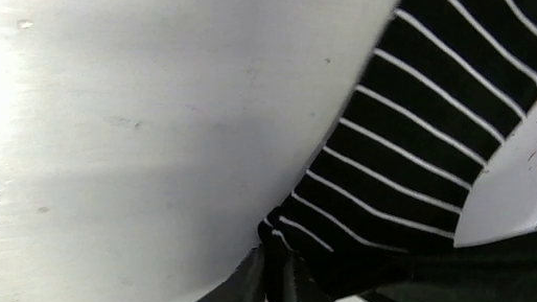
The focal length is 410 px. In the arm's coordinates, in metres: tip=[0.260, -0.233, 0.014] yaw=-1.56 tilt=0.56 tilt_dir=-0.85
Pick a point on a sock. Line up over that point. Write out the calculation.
Sock: at (429, 154)
Spot straight below the gripper: (275, 258)
Gap right in the picture ≈ 0.064 m
Gap up in the picture ≈ 0.029 m
Picture right, in the arm's axes = (cos(yaw), sin(yaw)) = (cos(-1.56), sin(-1.56)) = (0.011, -1.000)
Picture up, in the arm's axes = (-sin(yaw), cos(yaw)) = (1.000, 0.011)
Move = gap right × picture right + gap up × picture up = 0.064 × (0.011, -1.000) + 0.029 × (1.000, 0.011) = (0.030, -0.064) m
New position = tip + move = (0.260, -0.233) + (0.030, -0.064) = (0.290, -0.297) m
Length of the move = √(0.030² + (-0.064)²) = 0.071 m
Already lined up (within 0.02 m)? 0.071 ≥ 0.02, so no
